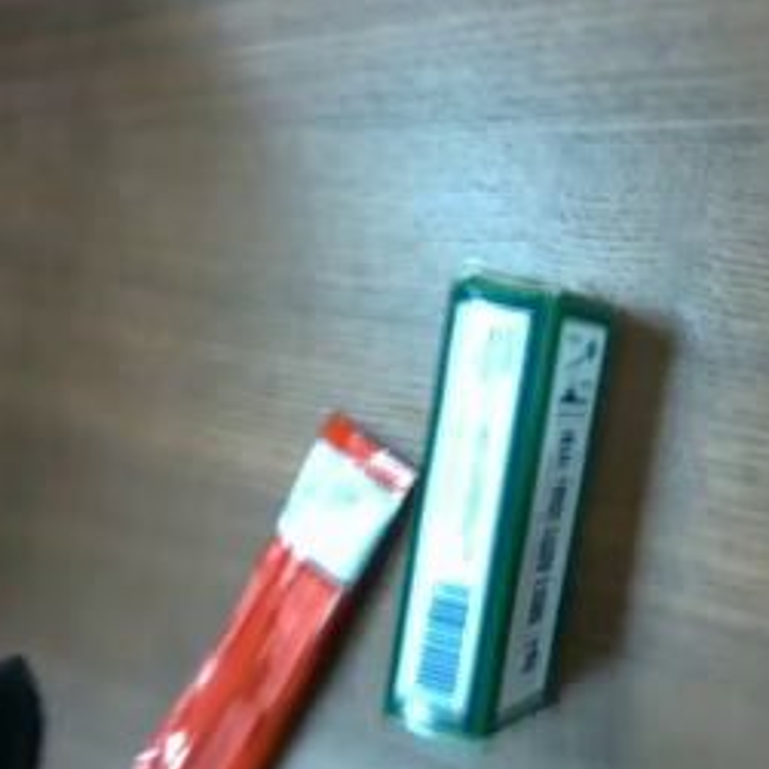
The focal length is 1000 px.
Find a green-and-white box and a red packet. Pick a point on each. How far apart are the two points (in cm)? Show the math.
Green-and-white box: pixel (528, 335), depth ≈ 19.7 cm
Red packet: pixel (200, 764), depth ≈ 25.4 cm
Difference in the image plane ≈ 13.7 cm
Depth difference = 25.4 - 19.7 = 5.7 cm
Straight-line distance = sqrt(difference in the image plane^2 + depth difference^2) = sqrt(13.7^2 + 5.7^2) = 14.8 cm
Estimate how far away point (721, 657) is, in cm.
20.7
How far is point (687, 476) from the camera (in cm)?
21.4
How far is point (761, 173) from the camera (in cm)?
21.2
